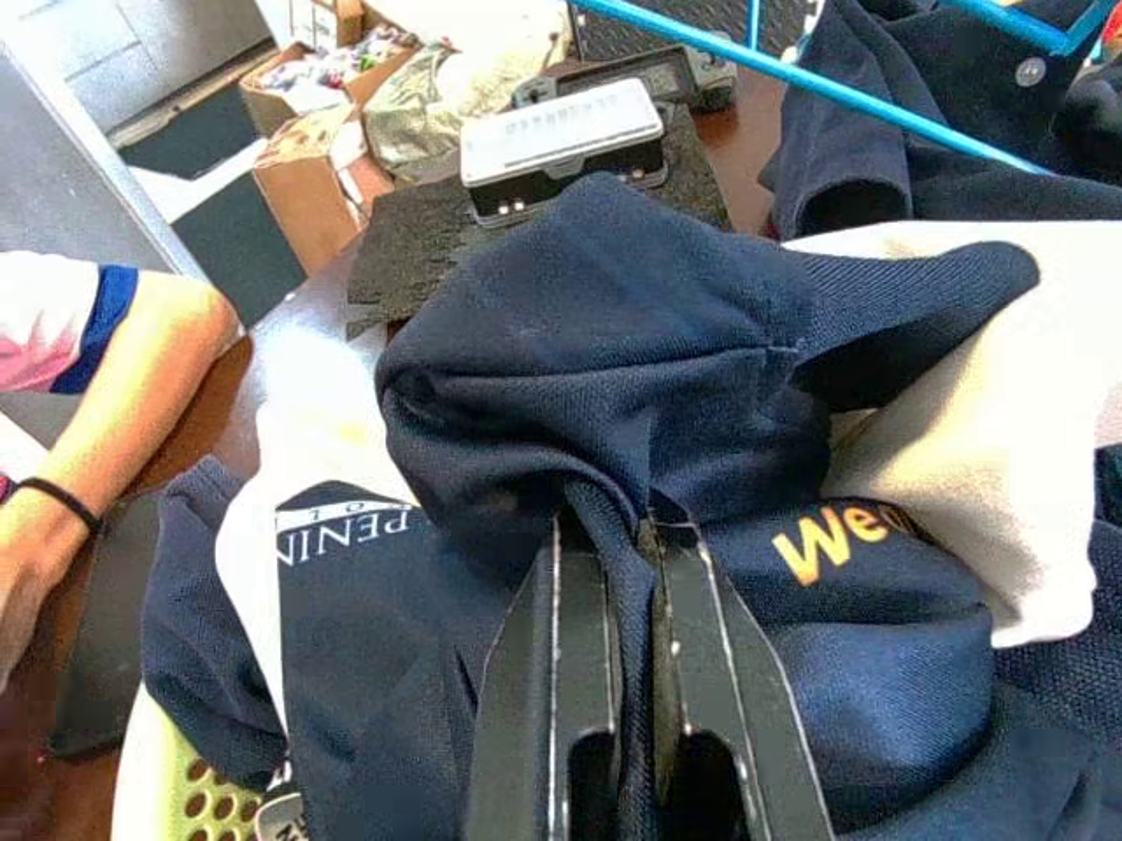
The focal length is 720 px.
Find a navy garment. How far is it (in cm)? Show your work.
Location: (200, 670)
Opposite edges: (175, 481), (225, 775)
Apparent span = √((225 - 175)² + (775 - 481)²) = 298 px
Real span ≈ 11.3 cm
Depth = focal length × real span / apparent span = 720 × 11.3 / 298 = 27.3 cm
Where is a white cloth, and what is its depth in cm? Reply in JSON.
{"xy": [984, 447], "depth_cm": 10.5}
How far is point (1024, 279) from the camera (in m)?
0.114
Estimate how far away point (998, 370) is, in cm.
10.8
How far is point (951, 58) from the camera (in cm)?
31.9
